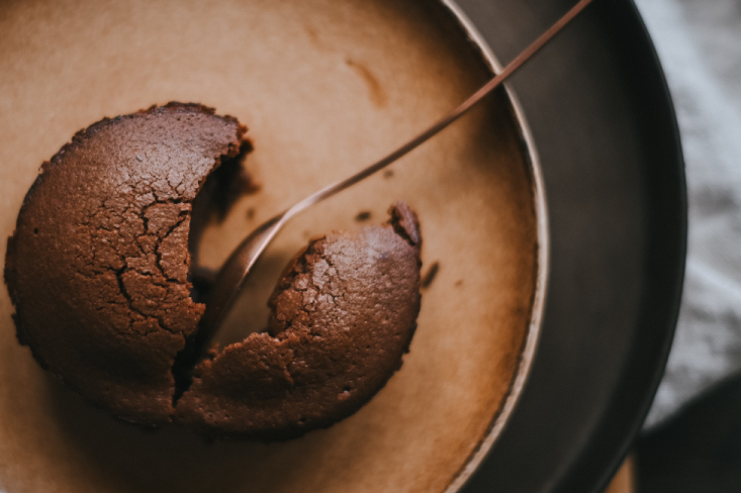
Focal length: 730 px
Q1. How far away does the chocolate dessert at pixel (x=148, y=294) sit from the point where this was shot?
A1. 139 mm

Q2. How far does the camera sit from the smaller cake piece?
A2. 142 mm

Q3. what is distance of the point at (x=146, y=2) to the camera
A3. 162 mm

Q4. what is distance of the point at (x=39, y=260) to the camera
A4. 143 mm

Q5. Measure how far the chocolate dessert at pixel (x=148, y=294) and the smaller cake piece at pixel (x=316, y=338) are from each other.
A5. 34 mm

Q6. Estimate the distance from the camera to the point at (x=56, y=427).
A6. 159 mm

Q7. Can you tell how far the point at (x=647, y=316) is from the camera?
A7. 168 mm

